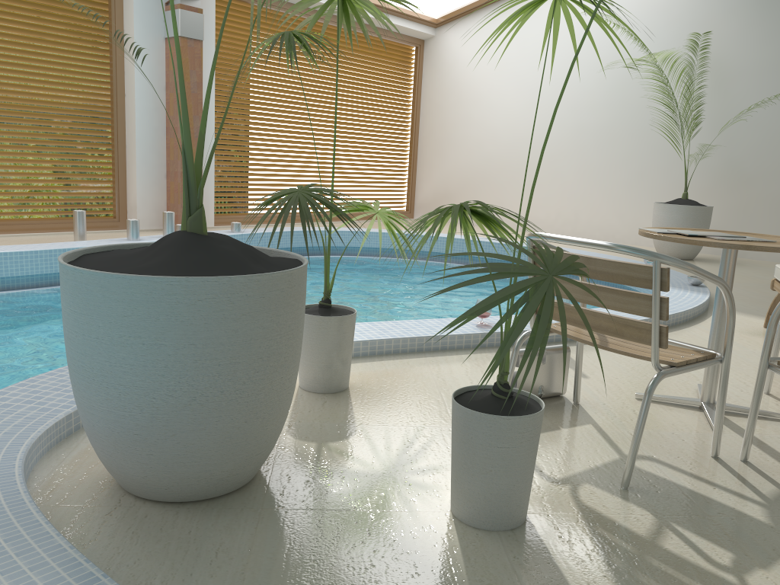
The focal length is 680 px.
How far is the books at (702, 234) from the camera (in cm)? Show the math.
Edges: (660, 230), (746, 237)
Physical size: about 33.9 cm
Size in pixels = sqrt((746 - 660)^2 + (237 - 230)^2) = 86 px
Distance from the camera = focal length * physical size / size in pixels = 680 * 33.9 / 86 = 268.0 cm
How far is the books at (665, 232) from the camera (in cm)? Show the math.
Edges: (643, 229), (690, 232)
Physical size: about 19.1 cm
Size in pixels = sqrt((690 - 643)^2 + (232 - 229)^2) = 47 px
Distance from the camera = focal length * physical size / size in pixels = 680 * 19.1 / 47 = 276.3 cm
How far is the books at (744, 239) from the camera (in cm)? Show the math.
Edges: (707, 238), (774, 240)
Physical size: about 25.9 cm
Size in pixels = sqrt((774 - 707)^2 + (240 - 238)^2) = 67 px
Distance from the camera = focal length * physical size / size in pixels = 680 * 25.9 / 67 = 262.9 cm
